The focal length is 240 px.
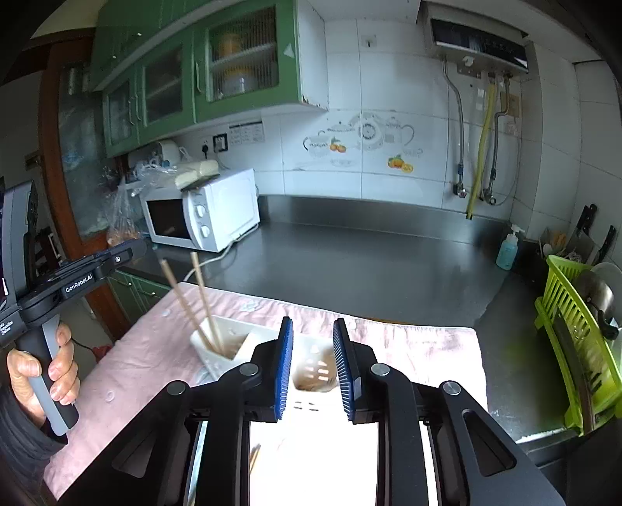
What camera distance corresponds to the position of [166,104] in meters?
0.622

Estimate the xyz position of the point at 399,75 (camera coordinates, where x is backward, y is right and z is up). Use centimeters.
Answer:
(-61.9, 32.2, 68.3)

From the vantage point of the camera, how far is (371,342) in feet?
1.449

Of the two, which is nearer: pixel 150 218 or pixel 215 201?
pixel 215 201

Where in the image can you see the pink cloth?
(408, 343)

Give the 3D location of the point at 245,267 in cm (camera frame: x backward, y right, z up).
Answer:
(-73.2, -20.2, -0.7)

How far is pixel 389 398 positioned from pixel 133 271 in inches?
41.19

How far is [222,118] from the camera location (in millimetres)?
635

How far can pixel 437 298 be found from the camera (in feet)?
1.851

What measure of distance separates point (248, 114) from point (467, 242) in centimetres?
97.3

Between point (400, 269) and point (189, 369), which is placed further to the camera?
point (400, 269)

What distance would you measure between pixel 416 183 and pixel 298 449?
0.903 meters

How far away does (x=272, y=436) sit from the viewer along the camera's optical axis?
28.9 centimetres

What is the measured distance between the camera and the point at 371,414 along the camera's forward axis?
0.214 ft

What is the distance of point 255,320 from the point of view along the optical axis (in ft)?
1.687

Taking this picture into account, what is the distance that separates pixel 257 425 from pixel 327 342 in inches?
7.30

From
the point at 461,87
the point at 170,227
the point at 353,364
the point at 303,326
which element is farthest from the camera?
the point at 170,227

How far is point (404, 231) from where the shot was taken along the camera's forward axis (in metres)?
0.912

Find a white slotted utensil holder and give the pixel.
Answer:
(229,352)
